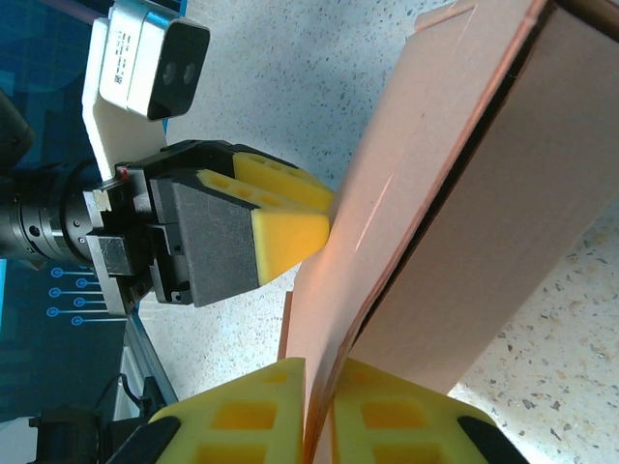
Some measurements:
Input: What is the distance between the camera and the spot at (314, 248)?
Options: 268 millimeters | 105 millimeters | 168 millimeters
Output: 168 millimeters
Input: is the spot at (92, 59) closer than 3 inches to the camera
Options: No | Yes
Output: No
